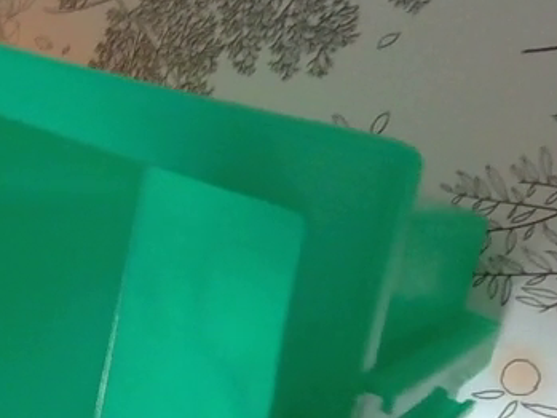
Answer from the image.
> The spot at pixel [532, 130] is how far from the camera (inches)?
5.1 in.
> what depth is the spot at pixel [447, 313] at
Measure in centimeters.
12.1 cm.
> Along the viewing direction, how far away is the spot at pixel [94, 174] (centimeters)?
17.4 cm.
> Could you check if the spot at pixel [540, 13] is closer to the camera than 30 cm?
Yep.
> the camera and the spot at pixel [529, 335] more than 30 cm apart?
Nope.
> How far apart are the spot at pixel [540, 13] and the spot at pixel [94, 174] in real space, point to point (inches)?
4.6 in.
